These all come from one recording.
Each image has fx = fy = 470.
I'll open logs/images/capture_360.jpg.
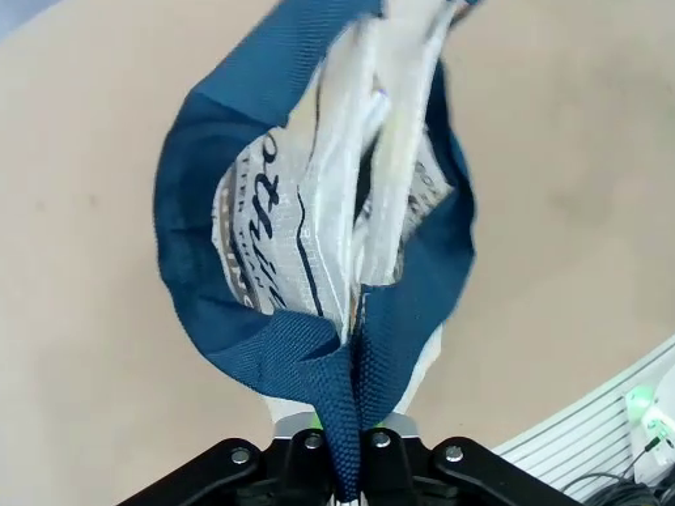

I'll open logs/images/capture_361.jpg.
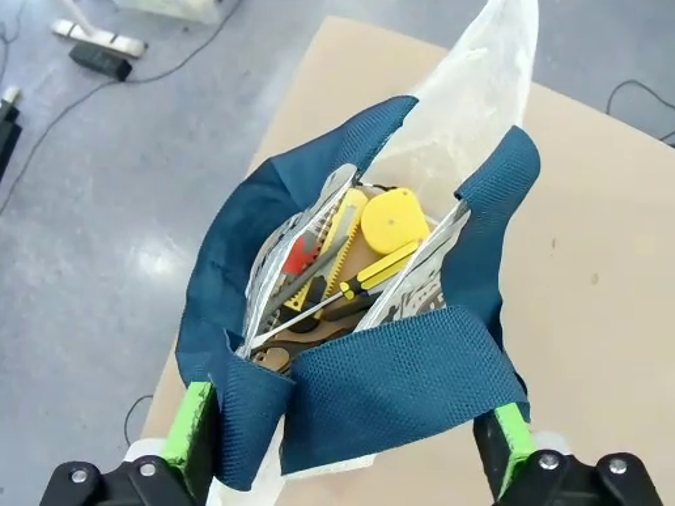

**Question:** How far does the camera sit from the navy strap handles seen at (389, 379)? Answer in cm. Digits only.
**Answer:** 11.9

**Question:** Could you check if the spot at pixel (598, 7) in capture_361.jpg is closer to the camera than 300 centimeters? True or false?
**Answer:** True.

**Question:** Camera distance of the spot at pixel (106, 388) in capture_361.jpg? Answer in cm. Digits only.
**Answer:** 132.0

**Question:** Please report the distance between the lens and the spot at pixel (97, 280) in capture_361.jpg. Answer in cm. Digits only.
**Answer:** 138.1

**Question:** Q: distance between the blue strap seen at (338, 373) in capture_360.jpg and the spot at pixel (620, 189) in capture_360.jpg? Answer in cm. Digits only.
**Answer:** 46.0

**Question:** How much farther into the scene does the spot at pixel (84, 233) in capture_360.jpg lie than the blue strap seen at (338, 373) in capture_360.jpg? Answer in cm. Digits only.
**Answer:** 28.4

